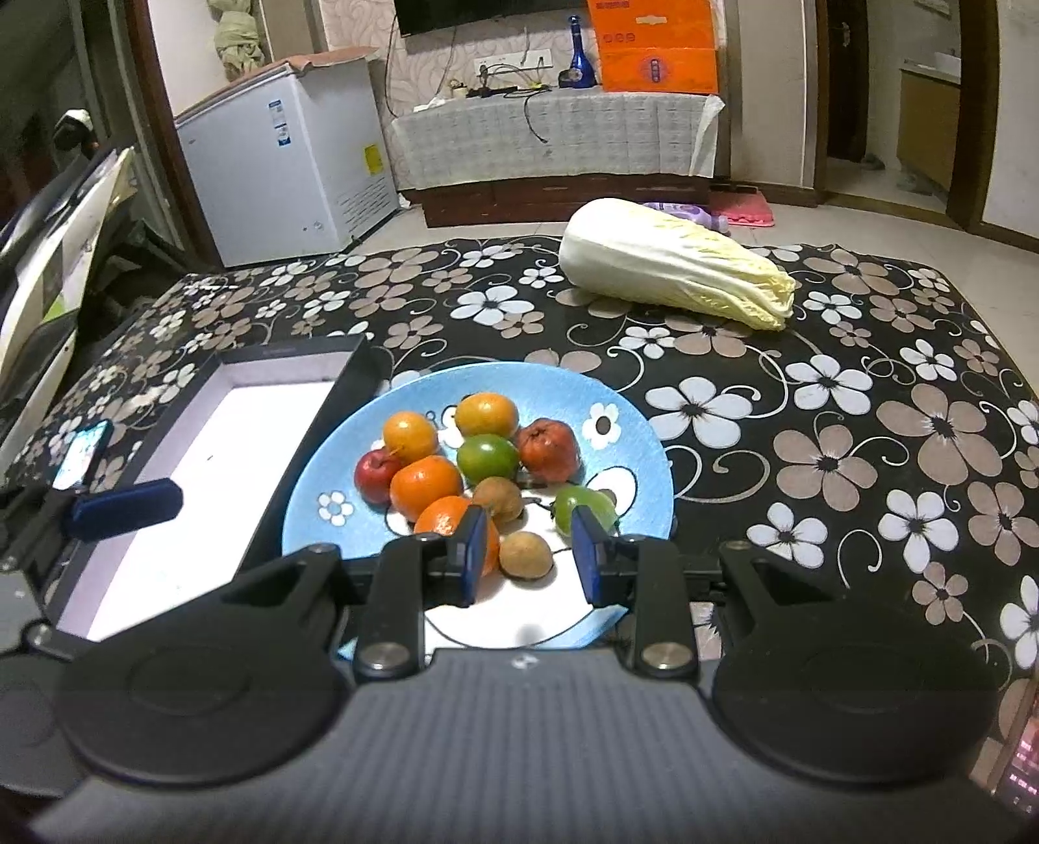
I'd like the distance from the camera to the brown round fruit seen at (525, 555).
around 0.217 m
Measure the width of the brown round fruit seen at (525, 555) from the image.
around 0.025 m
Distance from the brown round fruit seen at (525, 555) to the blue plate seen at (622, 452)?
around 0.083 m
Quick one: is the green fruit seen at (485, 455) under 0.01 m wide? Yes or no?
no
